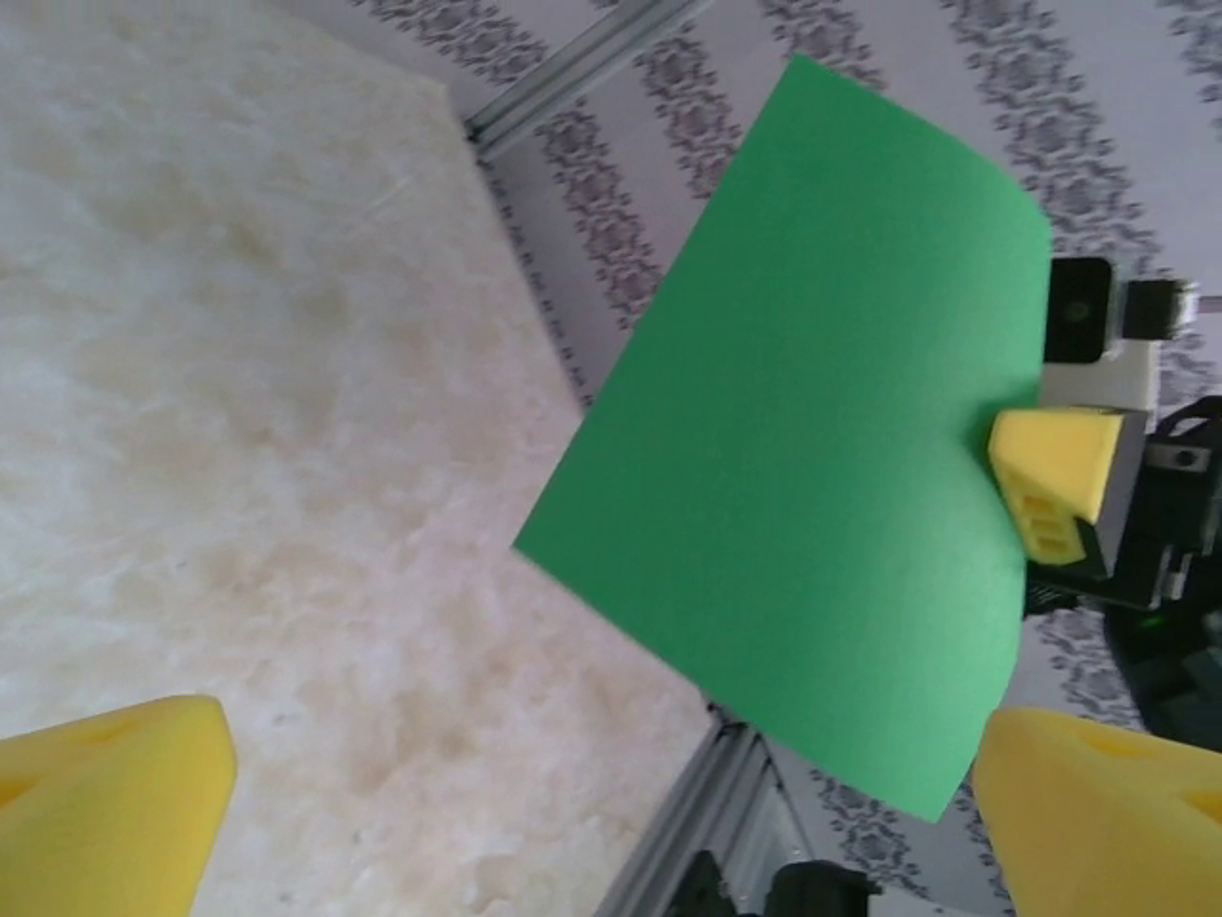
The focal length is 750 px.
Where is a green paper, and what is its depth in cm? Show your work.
Position in the image: (770, 501)
Opposite edges: (716, 700), (1011, 180)
Span in pixels = sqrt((1011 - 716)**2 + (700 - 180)**2) = 598 px
True span ~ 16.9 cm
Distance = focal length * true span / span in pixels = 750 * 16.9 / 598 = 21.2 cm
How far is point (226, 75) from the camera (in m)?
0.495
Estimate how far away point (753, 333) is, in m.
0.199
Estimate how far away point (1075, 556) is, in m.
0.232
